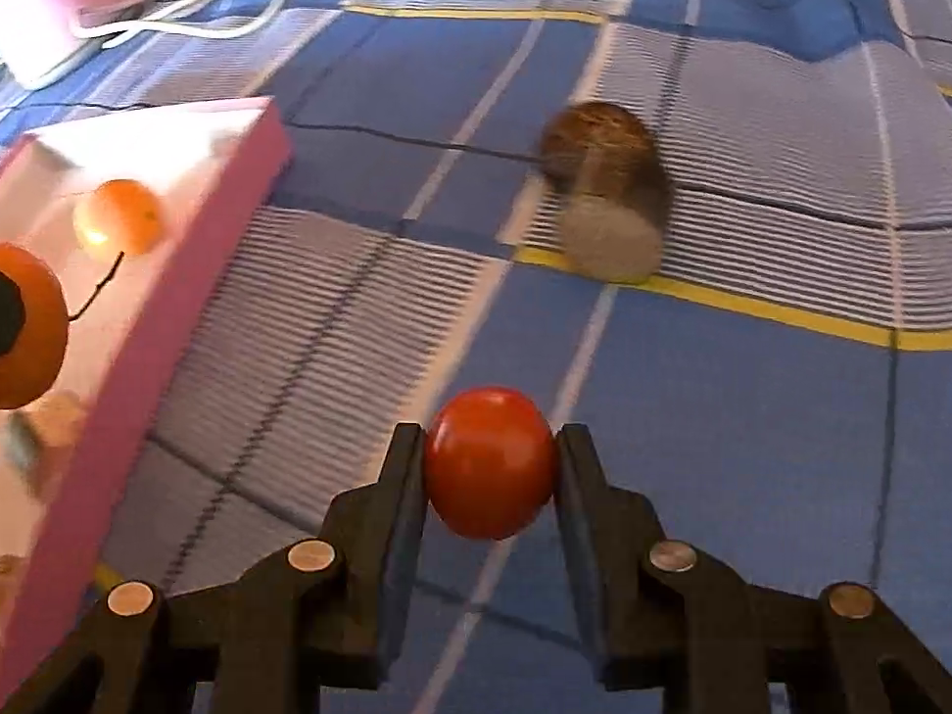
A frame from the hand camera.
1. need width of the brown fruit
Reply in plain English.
3.4 centimeters
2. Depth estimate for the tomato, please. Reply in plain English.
It's about 10.6 centimeters away.
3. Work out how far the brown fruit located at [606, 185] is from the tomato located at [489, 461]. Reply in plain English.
Just about 9.2 centimeters.
